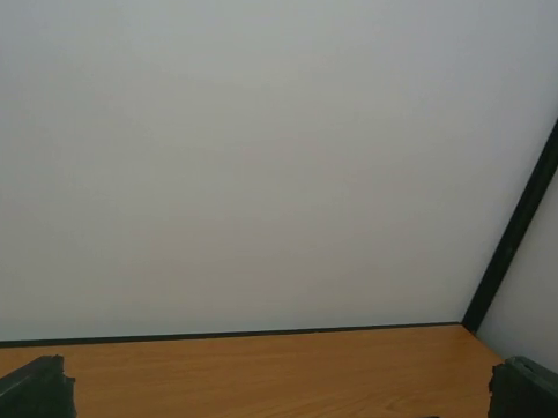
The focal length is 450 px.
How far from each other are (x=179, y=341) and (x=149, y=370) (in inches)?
3.27

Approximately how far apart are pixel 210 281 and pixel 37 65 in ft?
1.290

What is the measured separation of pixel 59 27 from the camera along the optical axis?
1.695 feet

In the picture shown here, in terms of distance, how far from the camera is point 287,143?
687mm

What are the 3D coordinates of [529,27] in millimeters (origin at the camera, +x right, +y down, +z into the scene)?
(426, -309, 772)

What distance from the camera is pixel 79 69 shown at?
1.776ft

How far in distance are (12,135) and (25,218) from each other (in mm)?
111

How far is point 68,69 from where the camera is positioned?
538mm

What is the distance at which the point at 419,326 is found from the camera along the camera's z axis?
96.2 centimetres

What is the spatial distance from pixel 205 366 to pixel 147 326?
12.4 centimetres

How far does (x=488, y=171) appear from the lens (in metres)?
0.883

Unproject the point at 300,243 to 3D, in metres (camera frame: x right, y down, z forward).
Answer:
(0.038, 0.059, 0.774)

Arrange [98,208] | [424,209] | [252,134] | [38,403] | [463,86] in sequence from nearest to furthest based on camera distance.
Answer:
[38,403] → [98,208] → [252,134] → [463,86] → [424,209]

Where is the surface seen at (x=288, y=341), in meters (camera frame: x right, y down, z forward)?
(0.016, 0.232, 0.785)

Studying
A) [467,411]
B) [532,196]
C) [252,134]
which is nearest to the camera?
[252,134]

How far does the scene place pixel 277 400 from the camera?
64.6cm

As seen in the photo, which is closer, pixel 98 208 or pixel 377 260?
pixel 98 208

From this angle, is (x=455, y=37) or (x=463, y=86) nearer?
(x=455, y=37)

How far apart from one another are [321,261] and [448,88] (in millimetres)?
365

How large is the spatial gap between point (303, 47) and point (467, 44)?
0.294 metres

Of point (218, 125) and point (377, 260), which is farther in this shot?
point (377, 260)

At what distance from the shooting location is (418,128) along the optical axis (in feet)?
2.530

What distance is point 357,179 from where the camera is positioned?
2.510 ft
